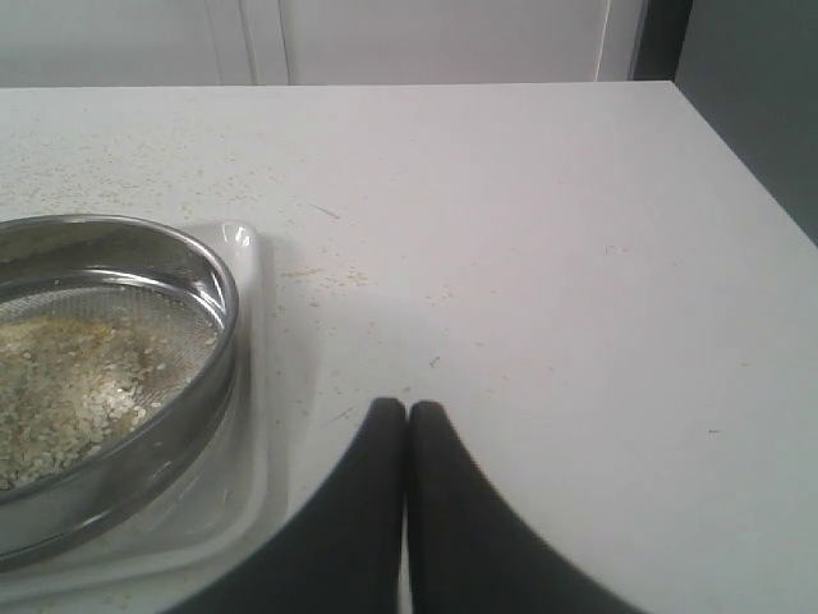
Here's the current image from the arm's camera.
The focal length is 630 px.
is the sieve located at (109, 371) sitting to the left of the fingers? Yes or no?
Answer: Yes
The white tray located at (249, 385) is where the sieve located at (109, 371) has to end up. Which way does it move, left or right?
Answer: Right
